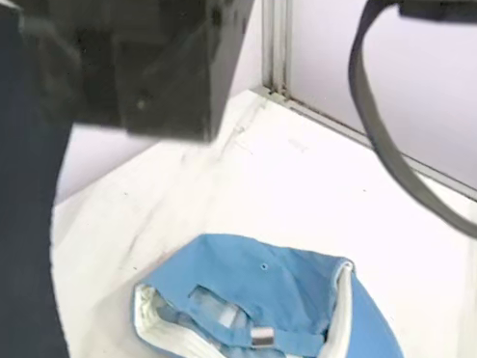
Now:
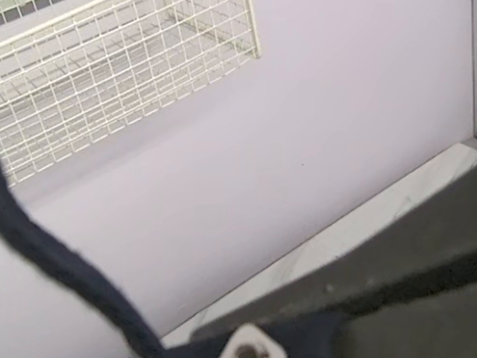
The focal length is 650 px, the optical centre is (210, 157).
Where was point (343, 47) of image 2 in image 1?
out of view
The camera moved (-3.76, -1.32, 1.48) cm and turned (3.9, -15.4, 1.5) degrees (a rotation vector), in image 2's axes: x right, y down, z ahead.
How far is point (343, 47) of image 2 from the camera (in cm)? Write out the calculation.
Match in image 1: out of view, so can't triangulate
Depth by eye ≈ 73.6 cm
